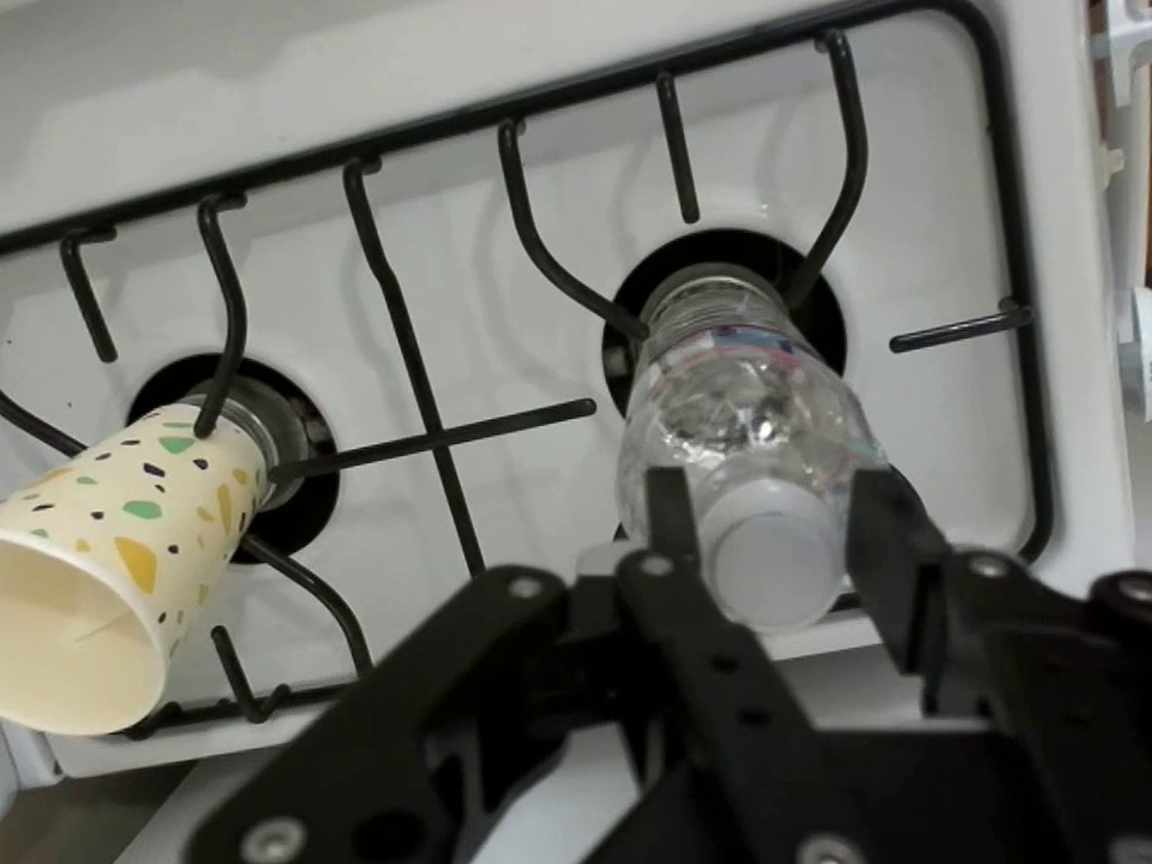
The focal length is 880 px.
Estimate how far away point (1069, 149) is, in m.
0.315
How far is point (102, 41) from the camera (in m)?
0.335
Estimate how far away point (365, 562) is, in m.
0.409
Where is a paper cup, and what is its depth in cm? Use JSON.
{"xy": [138, 516], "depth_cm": 29.5}
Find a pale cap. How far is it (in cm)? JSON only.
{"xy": [775, 574], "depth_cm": 16.7}
